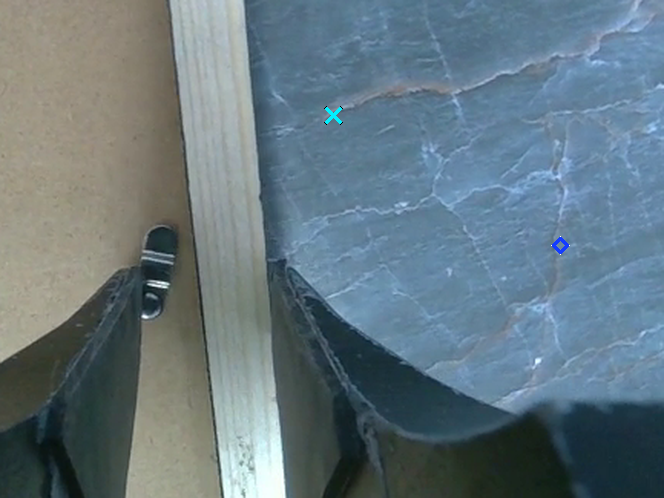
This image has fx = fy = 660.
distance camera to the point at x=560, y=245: 18 cm.
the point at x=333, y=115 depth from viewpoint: 16 cm.
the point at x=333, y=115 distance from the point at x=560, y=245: 7 cm.
